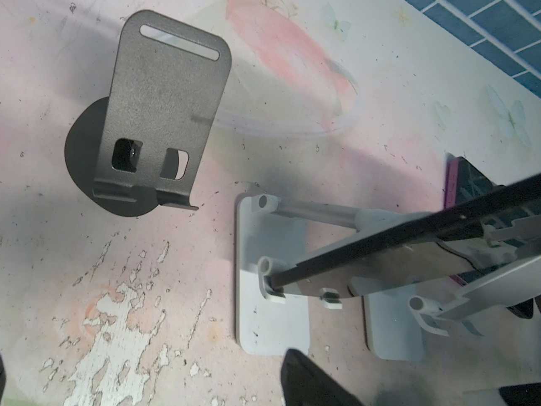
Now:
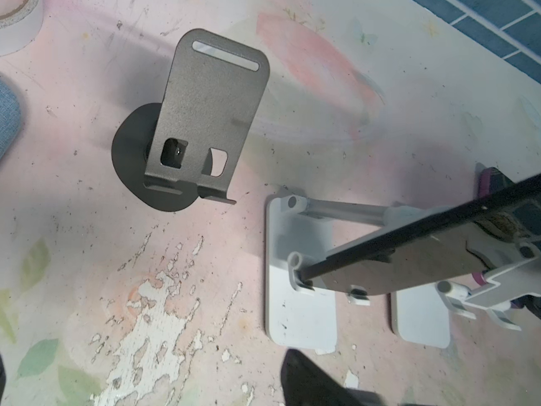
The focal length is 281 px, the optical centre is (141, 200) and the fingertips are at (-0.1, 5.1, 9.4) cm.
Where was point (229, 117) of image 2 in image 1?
[187, 113]
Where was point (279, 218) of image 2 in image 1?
[249, 218]
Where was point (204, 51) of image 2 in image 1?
[155, 37]
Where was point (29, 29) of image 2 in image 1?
out of view
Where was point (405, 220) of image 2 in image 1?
[378, 226]
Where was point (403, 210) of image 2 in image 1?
[376, 214]
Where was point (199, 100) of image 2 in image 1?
[152, 94]
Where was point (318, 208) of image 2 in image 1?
[290, 208]
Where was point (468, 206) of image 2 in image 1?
[444, 214]
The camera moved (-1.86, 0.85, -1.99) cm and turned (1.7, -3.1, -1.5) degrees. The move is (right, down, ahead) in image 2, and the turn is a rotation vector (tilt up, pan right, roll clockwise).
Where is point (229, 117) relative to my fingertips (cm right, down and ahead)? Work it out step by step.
Same point in image 1: (187, 113)
Lens distortion: small
Corrected for the turn = (187, 113) rotated by (-1.7, 3.1, 1.5) degrees = (204, 123)
Shift in x = 204 − 229 = -25 px
Pixels from centre = 204 − 141 = 63 px
Depth = (focal length × move right − pixels from centre × move ahead) ÷ shift = (281 × (-1.86) − 63 × (-1.99)) ÷ (-25) = (-522.66 − (-125.37)) ÷ (-25) = -397.29 ÷ (-25) = 15.9 cm
Right of the camera ≈ 5.0 cm
Down from the camera ≈ -4.4 cm
From the fingertips = (right, down, depth) − fingertips = (5.0, -4.4, 15.9) − (-0.1, 5.1, 9.4) = (5.1, -9.5, 6.5) cm
Between the fingers? no
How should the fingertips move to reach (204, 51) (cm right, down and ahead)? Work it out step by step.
Same point in image 1: (155, 37)
Lens distortion: small
Corrected for the turn = (155, 37) rotated by (-1.7, 3.1, 1.5) degrees = (174, 48)
Shift in x = 174 − 204 = -30 px
Pixels from centre = 174 − 141 = 33 px
Depth = (focal length × move right − pixels from centre × move ahead) ÷ shift = (281 × (-1.86) − 33 × (-1.99)) ÷ (-30) = (-522.66 − (-65.67)) ÷ (-30) = -456.99 ÷ (-30) = 15.2 cm
Right of the camera ≈ 3.5 cm
Down from the camera ≈ -7.5 cm
From the fingertips = (right, down, depth) − fingertips = (3.5, -7.5, 15.2) − (-0.1, 5.1, 9.4) = (3.6, -12.6, 5.8) cm
Between the fingers? no
